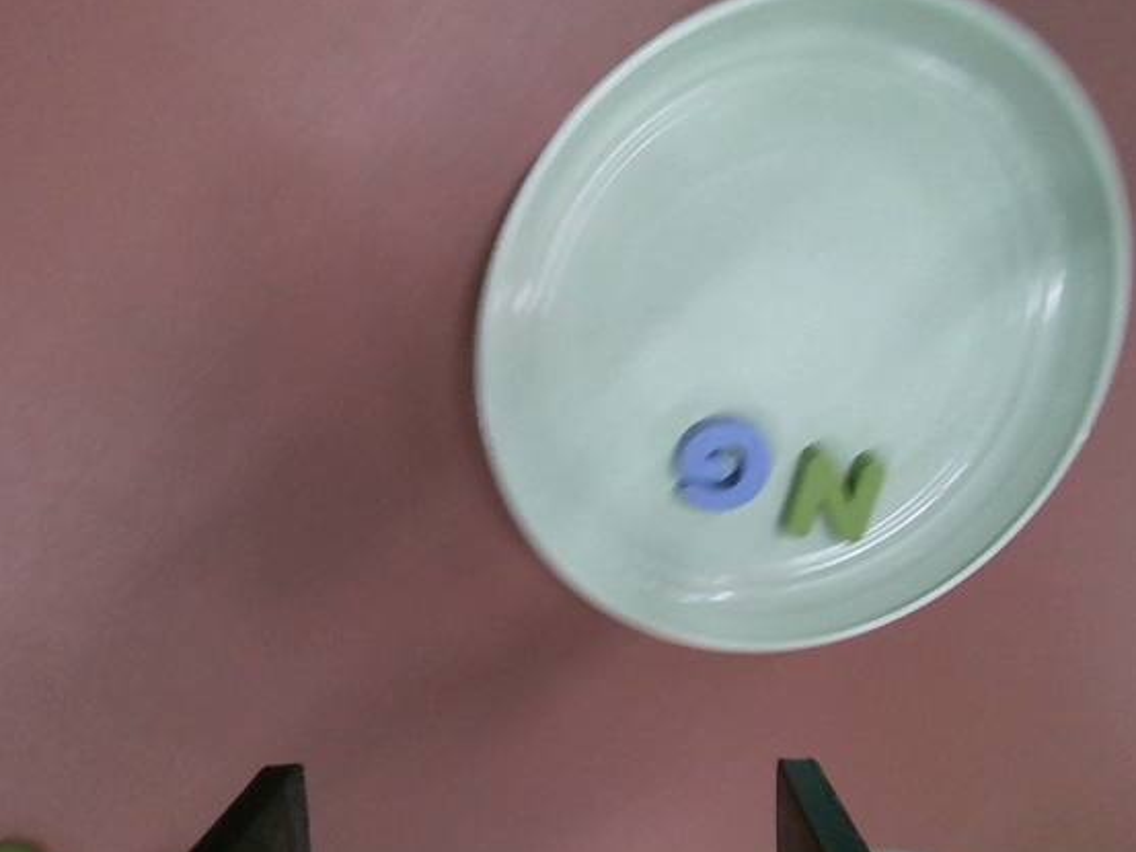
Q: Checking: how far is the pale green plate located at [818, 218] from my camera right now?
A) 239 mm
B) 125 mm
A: A
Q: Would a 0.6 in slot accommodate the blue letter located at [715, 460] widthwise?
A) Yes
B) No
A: B
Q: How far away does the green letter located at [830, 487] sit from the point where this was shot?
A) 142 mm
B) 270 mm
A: B
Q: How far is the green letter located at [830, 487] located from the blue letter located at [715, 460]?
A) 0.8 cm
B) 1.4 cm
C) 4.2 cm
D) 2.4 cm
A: C
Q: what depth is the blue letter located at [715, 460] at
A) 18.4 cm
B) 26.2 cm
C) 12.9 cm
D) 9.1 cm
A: B
